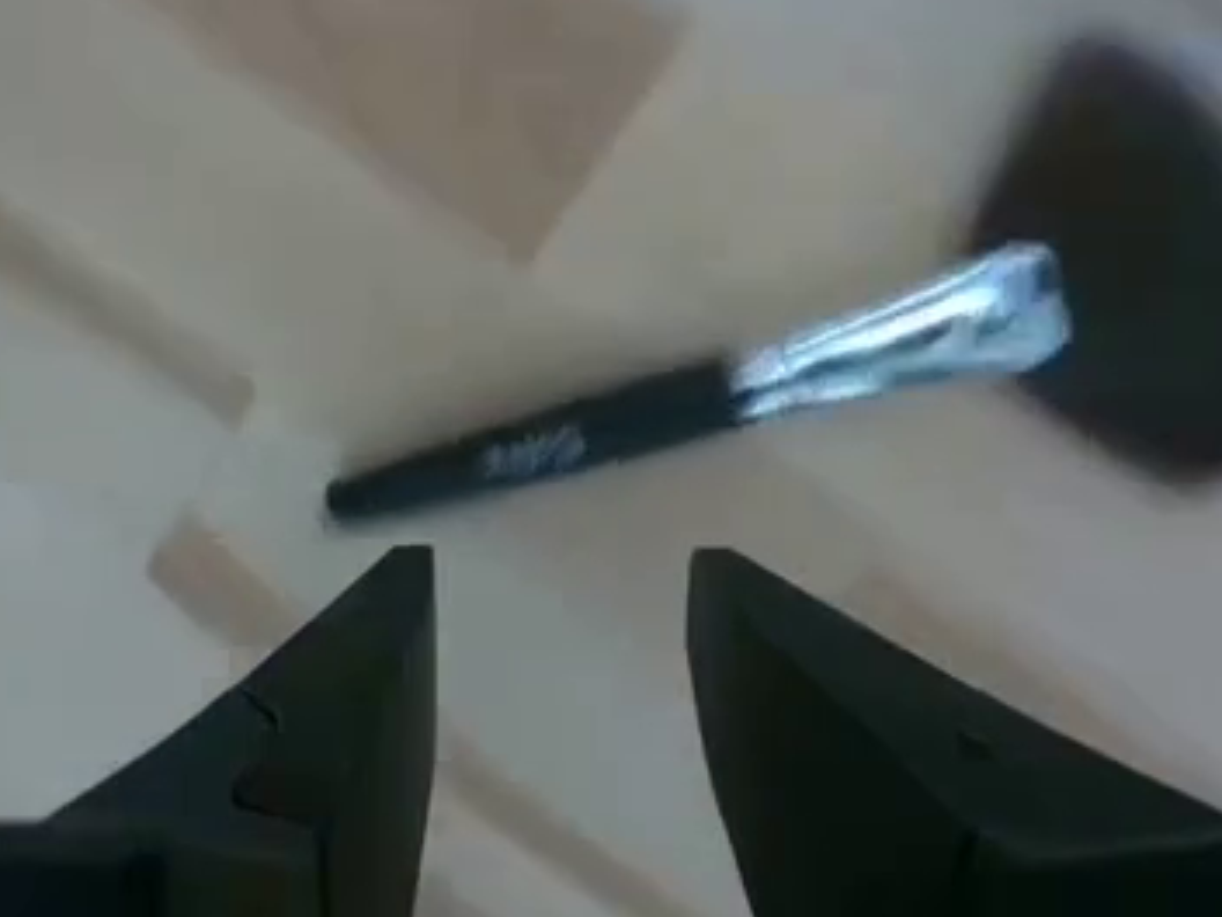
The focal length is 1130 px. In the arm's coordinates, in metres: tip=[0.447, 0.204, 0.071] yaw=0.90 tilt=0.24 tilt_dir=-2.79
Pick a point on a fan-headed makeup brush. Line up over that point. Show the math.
Fan-headed makeup brush: pixel (730, 408)
Where the gripper would land: (613, 417)
Error right in the picture ≈ 0.017 m
Error up in the picture ≈ 0.002 m
Picture right, in the arm's axes = (cos(yaw), sin(yaw)) = (cos(0.90), sin(0.90)) = (0.622, 0.783)
Picture up, in the arm's axes = (-sin(yaw), cos(yaw)) = (-0.783, 0.622)
Move = error right × picture right + error up × picture up = 0.017 × (0.622, 0.783) + 0.002 × (-0.783, 0.622) = (0.009, 0.015) m
New position = tip + move = (0.447, 0.204) + (0.009, 0.015) = (0.456, 0.219) m
Length of the move = √(0.009² + 0.015²) = 0.017 m
Lined up already (within 0.02 m)? 0.017 < 0.02, so yes
